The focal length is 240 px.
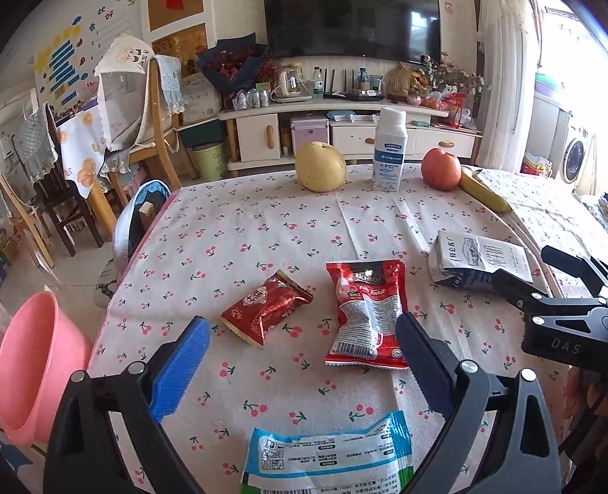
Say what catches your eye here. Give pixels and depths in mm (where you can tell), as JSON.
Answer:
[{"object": "small red wrapper", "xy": [267, 306], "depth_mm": 192}, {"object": "pink bucket", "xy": [28, 374]}]

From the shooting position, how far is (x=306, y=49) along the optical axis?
1.137m

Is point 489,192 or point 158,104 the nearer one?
point 489,192

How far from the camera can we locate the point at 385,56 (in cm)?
117.2

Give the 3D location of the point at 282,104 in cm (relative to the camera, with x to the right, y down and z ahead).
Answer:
(-11.9, -81.4, 119.4)

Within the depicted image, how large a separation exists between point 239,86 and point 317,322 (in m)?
1.423

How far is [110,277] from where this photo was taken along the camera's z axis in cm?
51.9

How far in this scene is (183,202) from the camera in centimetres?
39.4

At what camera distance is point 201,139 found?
4.316 ft

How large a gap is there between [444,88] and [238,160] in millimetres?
1533

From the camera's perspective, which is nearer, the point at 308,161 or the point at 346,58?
the point at 308,161

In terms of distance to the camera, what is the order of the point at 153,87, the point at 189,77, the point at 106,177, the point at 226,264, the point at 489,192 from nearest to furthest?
the point at 226,264 < the point at 489,192 < the point at 153,87 < the point at 106,177 < the point at 189,77

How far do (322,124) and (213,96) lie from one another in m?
0.704

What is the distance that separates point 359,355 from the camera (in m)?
0.160

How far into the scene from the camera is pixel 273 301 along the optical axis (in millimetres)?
197

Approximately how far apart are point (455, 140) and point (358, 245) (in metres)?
1.628

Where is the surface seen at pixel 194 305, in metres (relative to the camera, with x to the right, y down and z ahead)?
(-0.112, 0.059, 0.223)

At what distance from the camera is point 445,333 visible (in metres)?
0.182
